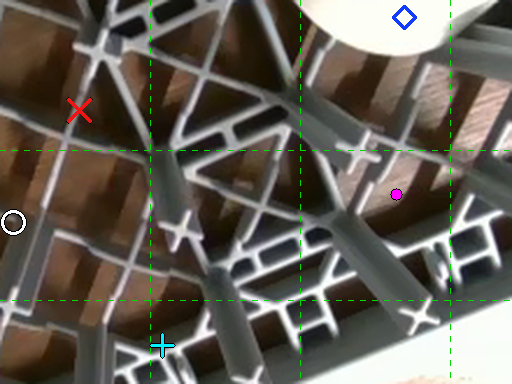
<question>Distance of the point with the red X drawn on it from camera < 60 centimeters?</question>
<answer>Yes.</answer>
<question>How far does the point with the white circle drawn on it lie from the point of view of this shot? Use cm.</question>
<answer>28.9</answer>
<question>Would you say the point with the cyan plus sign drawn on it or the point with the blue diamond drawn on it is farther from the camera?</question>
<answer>point with the cyan plus sign drawn on it</answer>
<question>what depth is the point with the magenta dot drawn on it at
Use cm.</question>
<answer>31.6</answer>
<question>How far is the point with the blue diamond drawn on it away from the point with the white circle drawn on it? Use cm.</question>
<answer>16.1</answer>
